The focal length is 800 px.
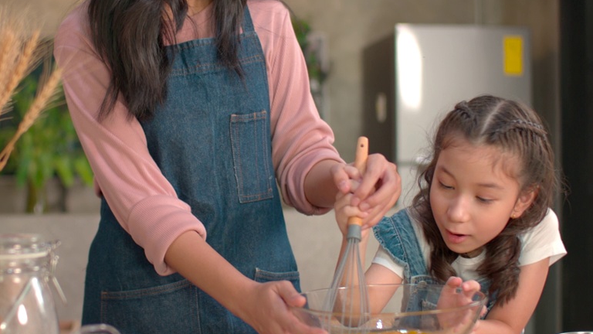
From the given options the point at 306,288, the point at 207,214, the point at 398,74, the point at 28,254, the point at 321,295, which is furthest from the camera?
the point at 398,74

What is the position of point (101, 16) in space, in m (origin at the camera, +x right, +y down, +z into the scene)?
(-0.32, -0.25, 1.29)

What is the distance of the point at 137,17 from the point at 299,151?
0.38m

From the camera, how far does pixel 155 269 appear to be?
1.29 m

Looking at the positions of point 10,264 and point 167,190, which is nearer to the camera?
point 10,264

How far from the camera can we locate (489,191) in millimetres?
1359

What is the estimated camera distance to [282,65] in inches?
57.7

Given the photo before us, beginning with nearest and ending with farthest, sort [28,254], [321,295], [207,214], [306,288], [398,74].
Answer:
[28,254], [321,295], [207,214], [306,288], [398,74]

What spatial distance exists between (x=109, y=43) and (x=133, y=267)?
1.25 ft

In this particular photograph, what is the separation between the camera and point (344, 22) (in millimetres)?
5297

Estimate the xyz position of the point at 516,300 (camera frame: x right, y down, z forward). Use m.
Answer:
(0.38, 0.23, 1.40)

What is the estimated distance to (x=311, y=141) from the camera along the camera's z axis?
144cm

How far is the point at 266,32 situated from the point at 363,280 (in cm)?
54

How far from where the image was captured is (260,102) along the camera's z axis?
4.69 ft

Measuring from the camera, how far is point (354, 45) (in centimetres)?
533

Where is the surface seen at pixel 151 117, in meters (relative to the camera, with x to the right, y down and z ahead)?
(-0.24, -0.08, 1.32)

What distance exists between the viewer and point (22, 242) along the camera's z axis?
812 millimetres

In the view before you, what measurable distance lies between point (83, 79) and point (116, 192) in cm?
20

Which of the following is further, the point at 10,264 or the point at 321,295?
the point at 321,295

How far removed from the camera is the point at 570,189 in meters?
4.12

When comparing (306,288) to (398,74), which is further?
(398,74)

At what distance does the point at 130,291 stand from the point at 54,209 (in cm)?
369

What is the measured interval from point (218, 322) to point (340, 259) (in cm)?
32
